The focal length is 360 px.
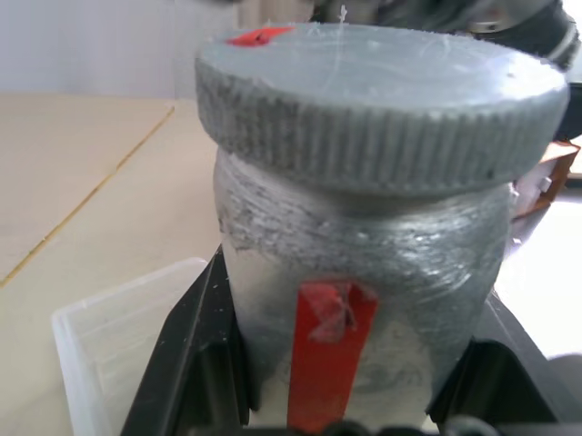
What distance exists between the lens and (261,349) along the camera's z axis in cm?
6.1

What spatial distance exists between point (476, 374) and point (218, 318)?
47 millimetres

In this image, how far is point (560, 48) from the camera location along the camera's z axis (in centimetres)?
27.2

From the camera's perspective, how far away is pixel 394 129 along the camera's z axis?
0.152 ft

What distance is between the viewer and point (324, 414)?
62 millimetres

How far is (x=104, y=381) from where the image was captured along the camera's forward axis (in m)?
0.20

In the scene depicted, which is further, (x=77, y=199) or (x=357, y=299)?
(x=77, y=199)

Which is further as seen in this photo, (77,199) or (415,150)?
(77,199)

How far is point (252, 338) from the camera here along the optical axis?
0.06 metres

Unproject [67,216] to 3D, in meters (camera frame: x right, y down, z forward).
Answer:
(-0.213, -0.003, 0.337)

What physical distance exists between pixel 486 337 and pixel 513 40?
0.29 meters

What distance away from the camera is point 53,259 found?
287 mm

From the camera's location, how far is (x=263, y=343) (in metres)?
0.06

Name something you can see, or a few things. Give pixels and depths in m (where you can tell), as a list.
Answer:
- jar (363, 300): 0.056 m
- lid (382, 86)

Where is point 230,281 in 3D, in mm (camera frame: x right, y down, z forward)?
(-11, 11, 62)

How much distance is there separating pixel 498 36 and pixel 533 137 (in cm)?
27.8

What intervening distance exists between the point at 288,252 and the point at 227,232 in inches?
0.43

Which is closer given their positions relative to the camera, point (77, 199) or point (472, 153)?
point (472, 153)
